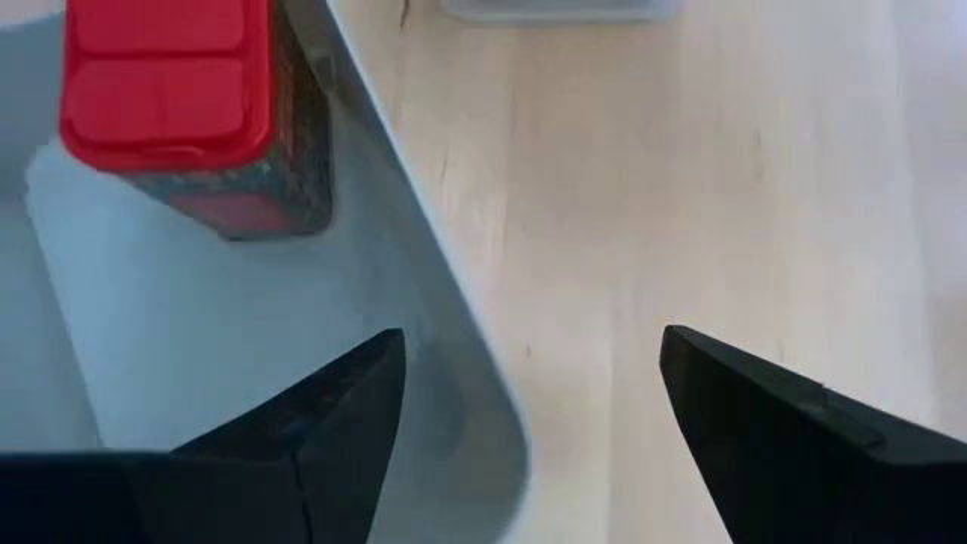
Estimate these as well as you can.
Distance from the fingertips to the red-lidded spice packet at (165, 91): 10.8 cm.
